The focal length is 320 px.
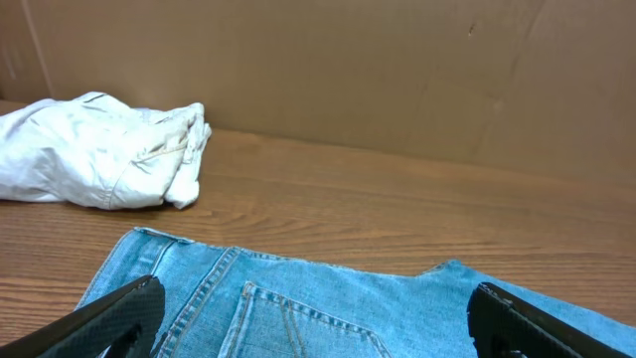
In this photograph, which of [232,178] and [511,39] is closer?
[232,178]

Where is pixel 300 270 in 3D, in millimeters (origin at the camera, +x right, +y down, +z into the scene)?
(-19, 88, 313)

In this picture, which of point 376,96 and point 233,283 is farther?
point 376,96

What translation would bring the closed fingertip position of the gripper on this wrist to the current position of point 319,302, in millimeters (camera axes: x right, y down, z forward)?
(0, 75, 190)

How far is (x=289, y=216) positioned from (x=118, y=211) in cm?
19.5

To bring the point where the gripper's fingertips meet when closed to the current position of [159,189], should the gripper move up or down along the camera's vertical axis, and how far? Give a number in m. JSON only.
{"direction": "up", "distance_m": 0.023}

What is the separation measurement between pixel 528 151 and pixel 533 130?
46mm

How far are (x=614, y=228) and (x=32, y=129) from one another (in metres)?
0.83

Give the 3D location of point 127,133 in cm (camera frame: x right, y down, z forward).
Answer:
(-25.0, -6.0, 41.5)

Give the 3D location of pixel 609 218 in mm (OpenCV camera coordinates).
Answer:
(493, 65, 544)

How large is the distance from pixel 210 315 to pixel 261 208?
0.17 meters

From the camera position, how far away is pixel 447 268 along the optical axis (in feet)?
1.13

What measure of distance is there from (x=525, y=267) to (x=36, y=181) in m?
0.57

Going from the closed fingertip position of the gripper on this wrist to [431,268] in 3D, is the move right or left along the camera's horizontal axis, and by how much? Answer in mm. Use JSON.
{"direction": "right", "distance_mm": 125}

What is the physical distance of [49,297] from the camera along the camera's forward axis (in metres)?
0.26

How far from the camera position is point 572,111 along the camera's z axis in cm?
60.4

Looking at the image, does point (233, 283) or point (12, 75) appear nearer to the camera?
point (233, 283)

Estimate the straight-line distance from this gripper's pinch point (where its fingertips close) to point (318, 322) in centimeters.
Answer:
19.0

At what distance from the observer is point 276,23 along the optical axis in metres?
0.51

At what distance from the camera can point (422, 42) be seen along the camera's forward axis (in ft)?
1.74

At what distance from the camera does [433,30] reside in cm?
52.3

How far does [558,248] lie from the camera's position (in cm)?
44.2

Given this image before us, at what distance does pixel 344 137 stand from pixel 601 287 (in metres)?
0.43

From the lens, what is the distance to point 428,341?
0.27 m

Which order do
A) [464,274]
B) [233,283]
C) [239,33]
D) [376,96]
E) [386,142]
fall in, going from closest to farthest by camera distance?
[233,283]
[464,274]
[239,33]
[376,96]
[386,142]

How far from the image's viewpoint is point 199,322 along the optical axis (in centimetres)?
25.0

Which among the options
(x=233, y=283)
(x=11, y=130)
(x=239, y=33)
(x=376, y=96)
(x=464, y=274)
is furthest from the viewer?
(x=376, y=96)
